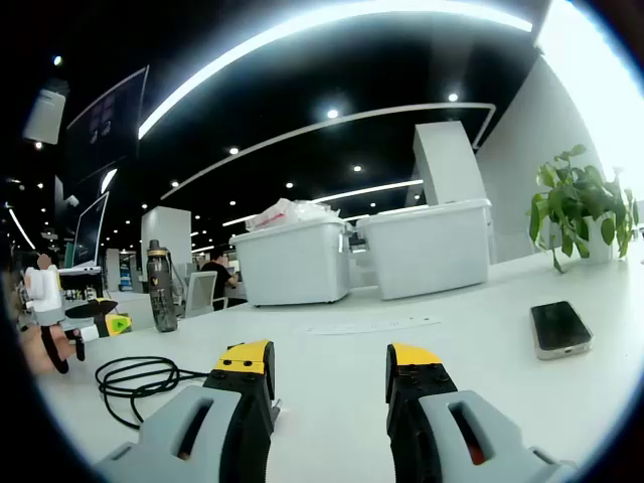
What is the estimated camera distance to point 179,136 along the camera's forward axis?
7.754 ft

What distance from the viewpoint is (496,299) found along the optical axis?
1.130ft

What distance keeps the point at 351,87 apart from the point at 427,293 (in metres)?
2.673

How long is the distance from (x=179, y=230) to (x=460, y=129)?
232.92 inches

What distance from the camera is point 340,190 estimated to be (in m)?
5.313

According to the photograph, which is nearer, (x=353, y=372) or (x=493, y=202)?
(x=353, y=372)

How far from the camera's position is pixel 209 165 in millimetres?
3282

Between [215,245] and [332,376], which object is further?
[215,245]

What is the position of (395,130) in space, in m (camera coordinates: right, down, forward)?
(1.059, -1.900, 3.143)

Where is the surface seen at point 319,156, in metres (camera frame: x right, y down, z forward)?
(-0.267, -1.641, 3.832)

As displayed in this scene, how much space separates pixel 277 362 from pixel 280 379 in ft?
0.185

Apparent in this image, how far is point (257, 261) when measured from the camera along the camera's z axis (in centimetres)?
73.2

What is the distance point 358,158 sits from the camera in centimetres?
400.8

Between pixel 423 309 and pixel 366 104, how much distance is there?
295.3 centimetres

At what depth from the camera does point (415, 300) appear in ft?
1.761

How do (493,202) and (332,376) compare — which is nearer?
(332,376)

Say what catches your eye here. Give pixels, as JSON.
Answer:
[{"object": "cable", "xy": [136, 380]}, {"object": "dark smartphone", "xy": [558, 327]}]

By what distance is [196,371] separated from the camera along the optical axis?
0.707 feet
